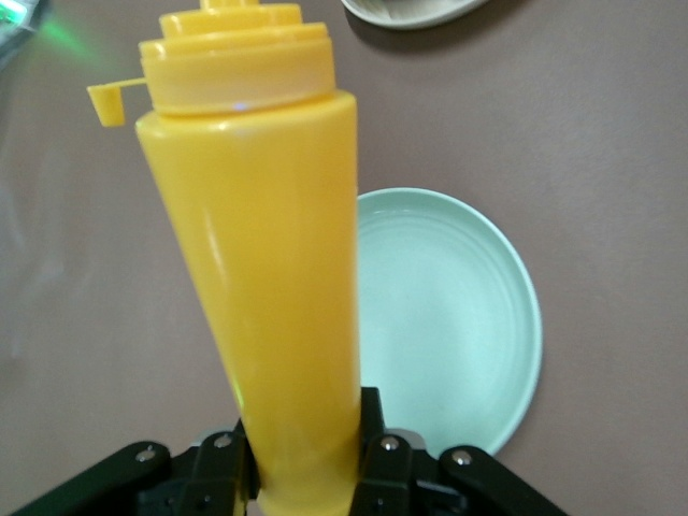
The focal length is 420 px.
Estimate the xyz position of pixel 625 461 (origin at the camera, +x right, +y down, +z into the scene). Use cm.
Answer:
(15.1, 11.0, 22.4)

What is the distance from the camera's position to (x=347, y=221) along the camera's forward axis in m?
0.08

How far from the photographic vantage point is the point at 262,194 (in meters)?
0.07

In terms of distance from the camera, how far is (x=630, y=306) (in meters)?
0.24

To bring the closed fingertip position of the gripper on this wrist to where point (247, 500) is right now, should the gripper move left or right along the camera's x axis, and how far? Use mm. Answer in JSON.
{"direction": "left", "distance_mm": 18}

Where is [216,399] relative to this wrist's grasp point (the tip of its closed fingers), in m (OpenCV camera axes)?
(-0.107, 0.067, 0.211)

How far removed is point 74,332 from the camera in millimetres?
504

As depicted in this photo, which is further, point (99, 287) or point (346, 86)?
point (99, 287)

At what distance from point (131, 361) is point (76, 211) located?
9.79 inches

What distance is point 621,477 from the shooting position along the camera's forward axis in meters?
0.22

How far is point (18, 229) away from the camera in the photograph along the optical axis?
629 millimetres

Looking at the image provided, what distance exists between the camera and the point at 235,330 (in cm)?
8.2

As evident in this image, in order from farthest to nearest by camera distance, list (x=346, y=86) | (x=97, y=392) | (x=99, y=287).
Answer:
(x=99, y=287) > (x=97, y=392) > (x=346, y=86)

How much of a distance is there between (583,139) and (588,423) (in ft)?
0.57

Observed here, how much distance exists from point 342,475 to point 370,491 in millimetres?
33

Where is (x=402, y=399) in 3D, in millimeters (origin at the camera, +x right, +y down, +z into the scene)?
(38, 96, 284)

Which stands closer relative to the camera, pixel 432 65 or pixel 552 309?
pixel 552 309

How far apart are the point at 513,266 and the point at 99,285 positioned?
47.0 centimetres

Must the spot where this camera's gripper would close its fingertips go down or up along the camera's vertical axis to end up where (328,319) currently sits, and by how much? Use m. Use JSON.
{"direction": "up", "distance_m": 0.048}

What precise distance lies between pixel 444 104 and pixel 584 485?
0.880 ft

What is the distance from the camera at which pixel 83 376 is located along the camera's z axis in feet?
1.57

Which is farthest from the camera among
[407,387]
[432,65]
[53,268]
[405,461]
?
[53,268]

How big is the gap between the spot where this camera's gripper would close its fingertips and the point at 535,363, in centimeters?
13.6

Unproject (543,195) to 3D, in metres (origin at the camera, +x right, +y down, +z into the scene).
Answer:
(0.129, -0.042, 0.272)

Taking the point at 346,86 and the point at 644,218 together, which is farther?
the point at 346,86

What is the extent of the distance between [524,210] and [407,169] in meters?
0.09

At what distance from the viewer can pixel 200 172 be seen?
6.4 cm
